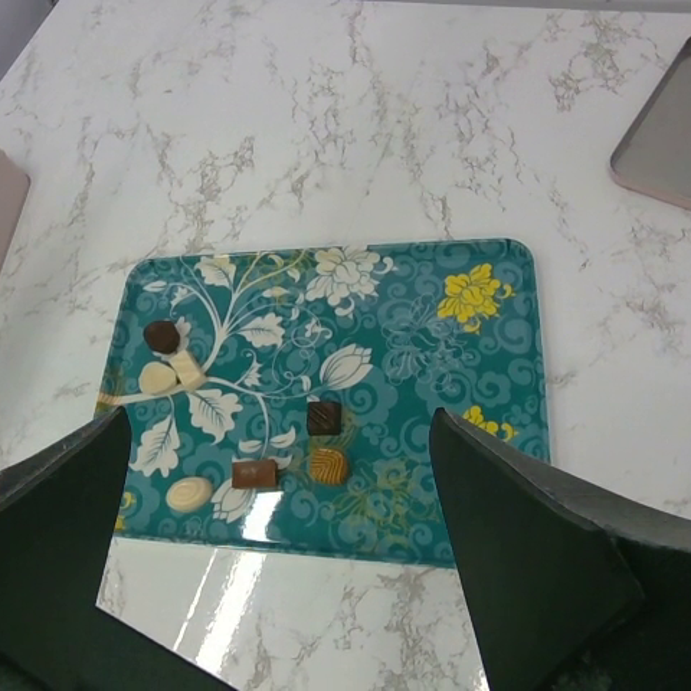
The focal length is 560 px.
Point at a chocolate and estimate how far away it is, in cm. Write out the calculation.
Position in the image: (249, 474)
Edge pixels: (231, 475), (275, 473)
Size in the image = √((275 - 231)² + (475 - 473)²) = 44 px
Real size ≈ 3.5 cm
Depth = focal length · real size / size in the image = 560 · 3.5 / 44 = 44.5 cm
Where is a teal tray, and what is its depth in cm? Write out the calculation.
Position in the image: (396, 331)
Edge pixels: (315, 249), (328, 554)
Size in the image = √((328 - 315)² + (554 - 249)²) = 305 px
Real size ≈ 26.6 cm
Depth = focal length · real size / size in the image = 560 · 26.6 / 305 = 48.8 cm
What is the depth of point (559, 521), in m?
0.08
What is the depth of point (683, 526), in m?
0.07
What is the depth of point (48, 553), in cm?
9.7
